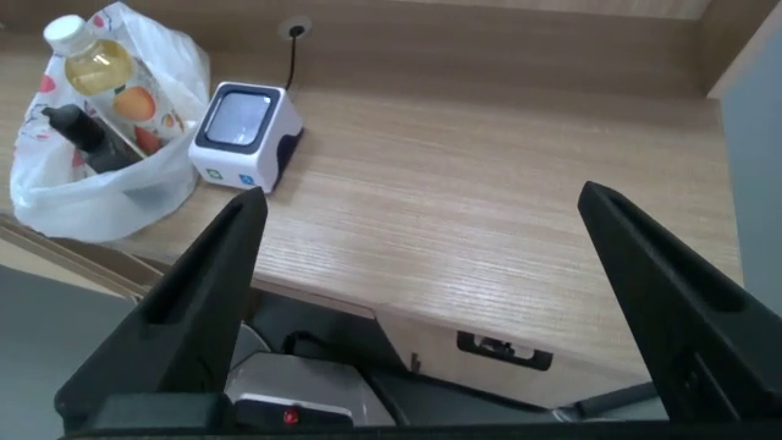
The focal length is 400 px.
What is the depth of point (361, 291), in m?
0.412
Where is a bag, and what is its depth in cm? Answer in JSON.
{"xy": [82, 205], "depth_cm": 40.7}
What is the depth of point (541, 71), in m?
0.535
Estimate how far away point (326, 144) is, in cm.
51.2
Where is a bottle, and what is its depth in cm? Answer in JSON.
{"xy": [106, 75], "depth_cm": 40.8}
